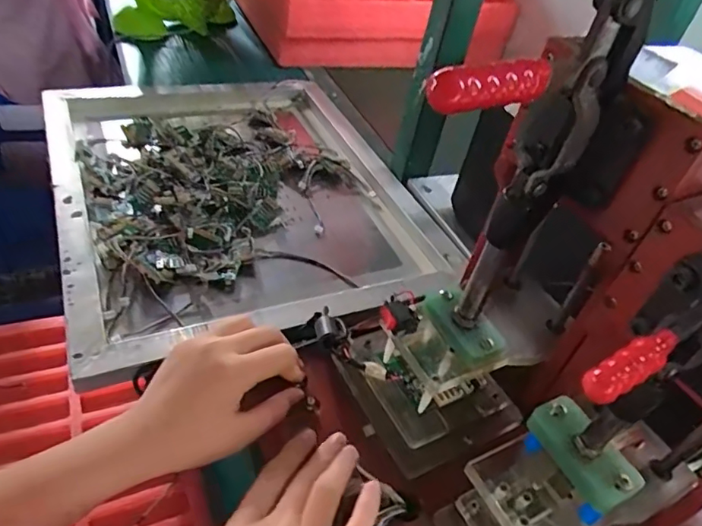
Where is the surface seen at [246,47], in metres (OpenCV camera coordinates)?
(-0.227, -0.467, 1.149)

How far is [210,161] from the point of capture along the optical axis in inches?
26.46

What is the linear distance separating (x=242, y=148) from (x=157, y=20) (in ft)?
1.230

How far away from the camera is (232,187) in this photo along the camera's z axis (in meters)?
0.617

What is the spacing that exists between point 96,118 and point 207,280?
362 mm

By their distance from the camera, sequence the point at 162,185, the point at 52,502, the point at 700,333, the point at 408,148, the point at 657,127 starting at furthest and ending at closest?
the point at 408,148
the point at 162,185
the point at 52,502
the point at 657,127
the point at 700,333

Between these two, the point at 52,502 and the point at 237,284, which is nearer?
the point at 52,502

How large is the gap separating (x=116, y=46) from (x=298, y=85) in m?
0.326

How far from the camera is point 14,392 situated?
65.3 cm

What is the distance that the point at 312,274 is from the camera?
0.574 m

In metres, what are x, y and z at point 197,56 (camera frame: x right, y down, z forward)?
(-0.270, -0.364, 0.935)

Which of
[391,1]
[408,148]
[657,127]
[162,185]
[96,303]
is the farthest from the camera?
[391,1]

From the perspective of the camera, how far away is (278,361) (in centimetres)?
34.9

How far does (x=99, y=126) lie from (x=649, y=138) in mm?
682

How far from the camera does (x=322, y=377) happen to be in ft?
1.314

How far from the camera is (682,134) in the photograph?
0.832 feet

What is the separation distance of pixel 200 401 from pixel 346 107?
671 millimetres

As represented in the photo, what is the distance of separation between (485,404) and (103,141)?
0.587m

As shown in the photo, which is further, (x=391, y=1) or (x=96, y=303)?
(x=391, y=1)

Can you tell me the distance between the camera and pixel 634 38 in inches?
9.52

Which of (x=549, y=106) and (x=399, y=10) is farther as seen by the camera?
(x=399, y=10)

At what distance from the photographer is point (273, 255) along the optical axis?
0.588m

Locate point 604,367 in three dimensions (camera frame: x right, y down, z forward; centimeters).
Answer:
(9.7, 4.0, 20.2)
